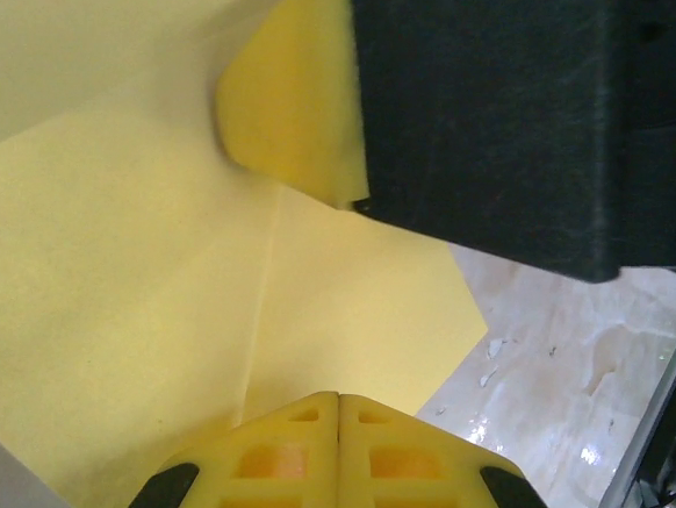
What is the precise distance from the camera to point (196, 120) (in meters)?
0.09

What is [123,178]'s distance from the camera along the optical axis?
79mm

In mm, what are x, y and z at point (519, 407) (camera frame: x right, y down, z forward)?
(69, 58, 174)

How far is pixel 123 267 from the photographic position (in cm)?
8.1

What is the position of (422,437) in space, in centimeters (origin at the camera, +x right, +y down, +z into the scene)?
(1.3, 2.9, 7.3)

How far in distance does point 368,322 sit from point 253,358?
1.30 inches

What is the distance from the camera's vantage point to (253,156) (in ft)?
0.26

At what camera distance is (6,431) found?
0.07 metres

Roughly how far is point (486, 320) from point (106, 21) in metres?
0.13

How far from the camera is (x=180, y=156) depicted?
8.5cm

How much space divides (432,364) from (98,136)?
105 millimetres

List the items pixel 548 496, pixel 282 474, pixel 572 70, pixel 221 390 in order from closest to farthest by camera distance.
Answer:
pixel 572 70
pixel 282 474
pixel 221 390
pixel 548 496

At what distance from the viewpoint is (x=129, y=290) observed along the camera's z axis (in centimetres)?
8.2

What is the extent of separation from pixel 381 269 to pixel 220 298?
4.4 centimetres

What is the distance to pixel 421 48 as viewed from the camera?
5.6 centimetres

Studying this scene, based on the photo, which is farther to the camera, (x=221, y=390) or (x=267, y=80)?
(x=221, y=390)

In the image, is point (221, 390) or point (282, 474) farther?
point (221, 390)

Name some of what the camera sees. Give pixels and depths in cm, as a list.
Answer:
- sheet (110,272): 8.0 cm
